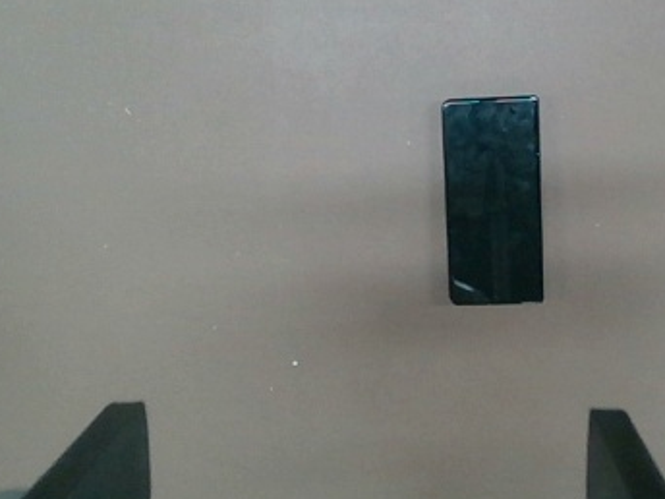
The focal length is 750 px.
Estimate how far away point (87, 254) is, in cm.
58.3
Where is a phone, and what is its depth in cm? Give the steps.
Pixel: (490, 132)
Opposite edges: (489, 97), (498, 301)
Apparent size = √((498 - 489)² + (301 - 97)²) = 204 px
True size ≈ 15.6 cm
Depth = focal length · true size / apparent size = 750 · 15.6 / 204 = 57.4 cm
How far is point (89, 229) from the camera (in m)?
0.580
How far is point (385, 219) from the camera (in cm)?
57.5
